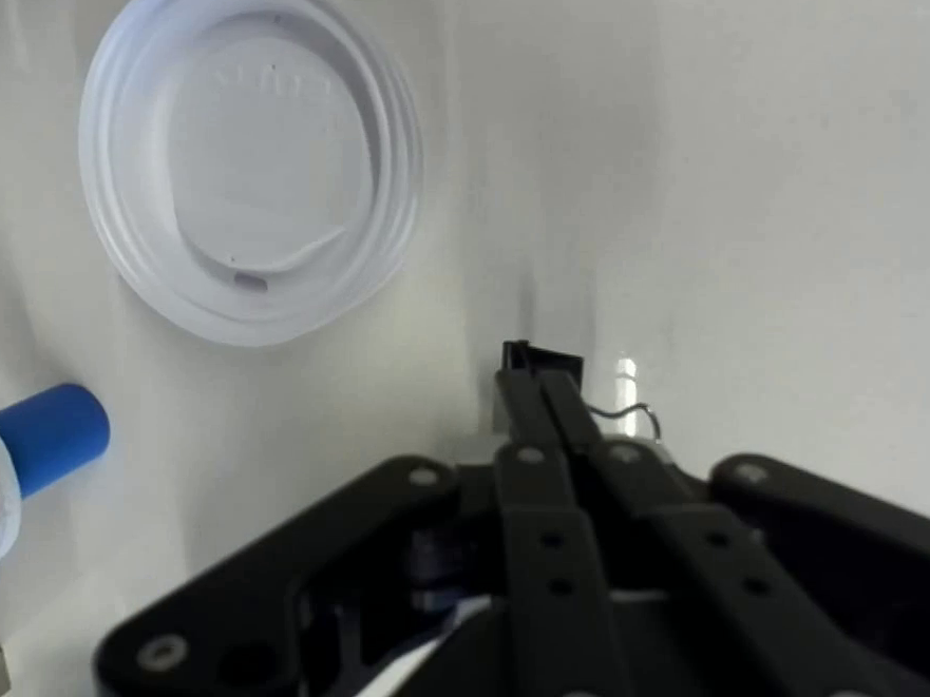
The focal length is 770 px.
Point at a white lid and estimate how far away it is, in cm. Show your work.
Pixel: (250, 139)
Opposite edges: (113, 24), (377, 288)
Size in the image = √((377 - 113)² + (288 - 24)²) = 373 px
True size ≈ 9.7 cm
Depth = focal length · true size / size in the image = 770 · 9.7 / 373 = 20.0 cm
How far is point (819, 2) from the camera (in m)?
0.167
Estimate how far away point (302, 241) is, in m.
0.209
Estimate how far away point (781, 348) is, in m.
0.188
